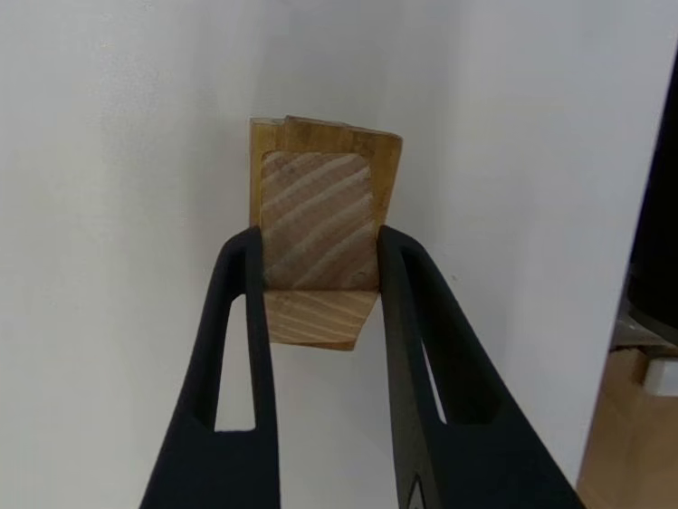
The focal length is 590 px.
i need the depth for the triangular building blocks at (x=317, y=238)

~12.4cm

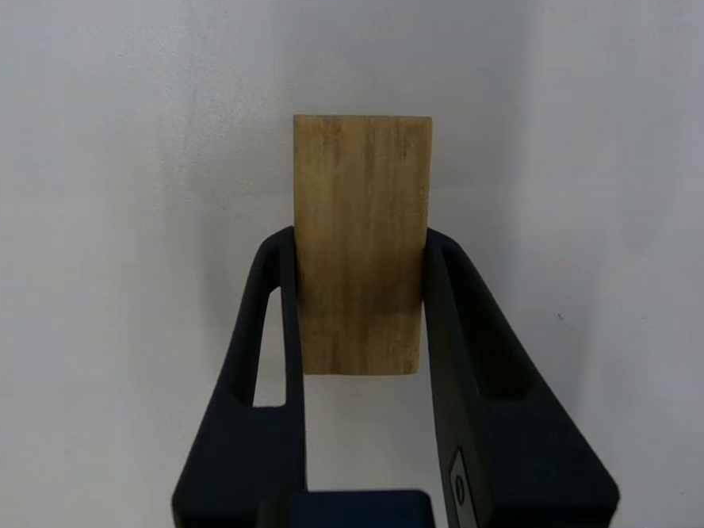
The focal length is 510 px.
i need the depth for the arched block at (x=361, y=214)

~10.9cm

